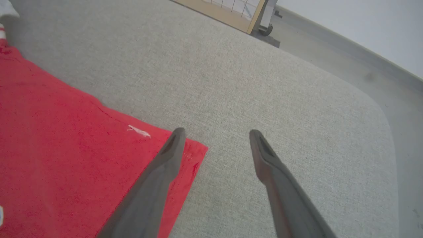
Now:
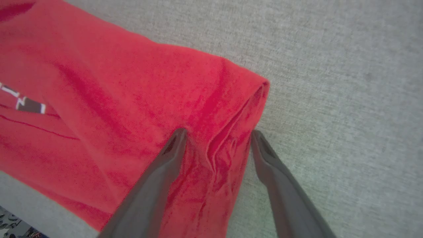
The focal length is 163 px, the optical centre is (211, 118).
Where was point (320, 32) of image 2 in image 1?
[196, 205]
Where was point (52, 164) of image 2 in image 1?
out of view
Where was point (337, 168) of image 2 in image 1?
out of view
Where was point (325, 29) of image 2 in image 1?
[199, 204]
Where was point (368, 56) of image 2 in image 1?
[220, 222]
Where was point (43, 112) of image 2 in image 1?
out of view
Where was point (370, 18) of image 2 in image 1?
[224, 197]
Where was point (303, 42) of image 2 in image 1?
[186, 211]
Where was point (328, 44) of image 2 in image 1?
[199, 213]
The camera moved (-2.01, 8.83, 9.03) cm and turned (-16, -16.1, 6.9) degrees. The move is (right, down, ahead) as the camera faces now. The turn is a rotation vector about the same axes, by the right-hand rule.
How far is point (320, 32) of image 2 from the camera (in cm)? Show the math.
Match in image 1: (196, 205)
Lens distortion: small
With the camera's turn undone = (196, 205) rotated by (16, 16.1, -6.9) degrees = (249, 152)
Parallax in y = 152 − 32 = 120 px
Pixels from centre = 152 − 118 = 34 px
Depth = (focal length × move down − pixels from centre × move ahead) ÷ parallax = (163 × 8.83 − 34 × 9.03) ÷ 120 = (1439.29 − 307.02) ÷ 120 = 1132.27 ÷ 120 = 9.4 cm
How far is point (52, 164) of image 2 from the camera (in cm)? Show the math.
Match in image 1: out of view, so can't triangulate
Estimated depth ≈ 10.6 cm
